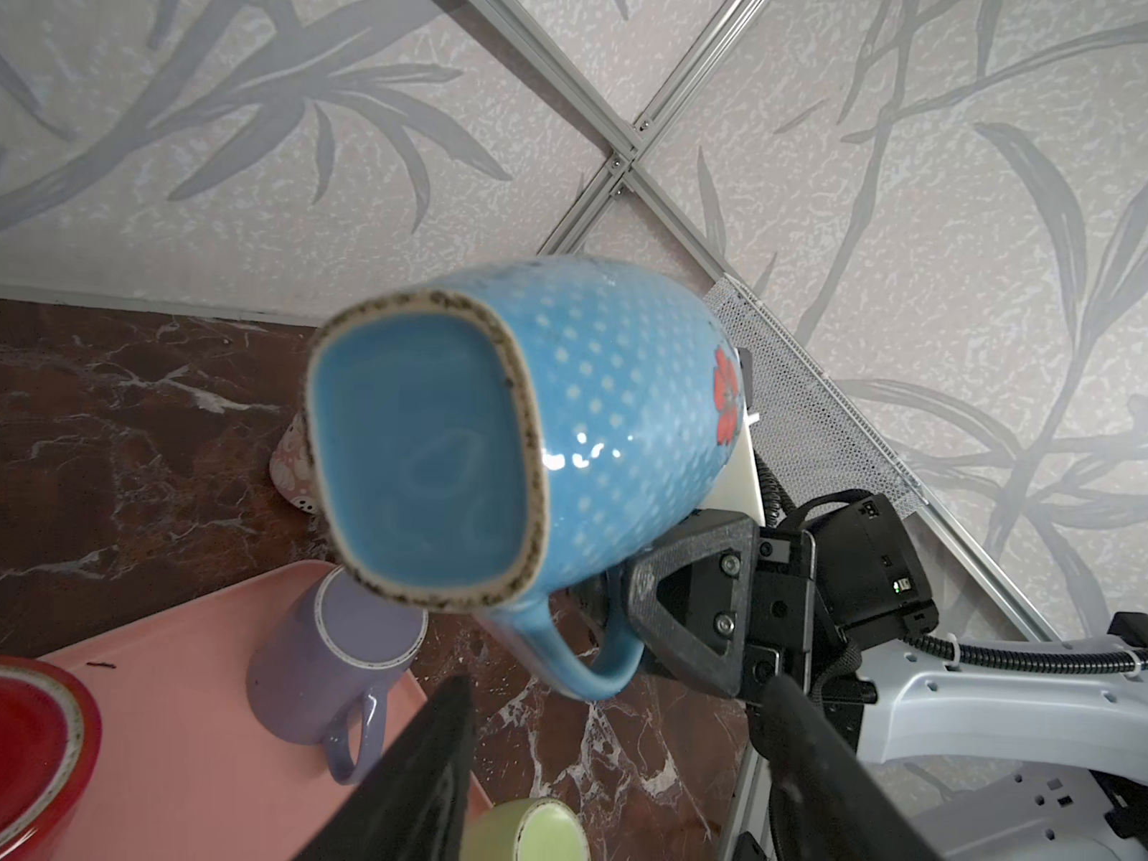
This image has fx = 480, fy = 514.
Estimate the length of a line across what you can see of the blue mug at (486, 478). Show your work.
True size ≈ 7.2 cm
Edges: (429, 609), (583, 257)
Size in pixels = √((583 - 429)² + (609 - 257)²) = 384 px
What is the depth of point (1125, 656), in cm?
29.0
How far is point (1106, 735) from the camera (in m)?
0.27
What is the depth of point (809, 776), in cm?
7.3
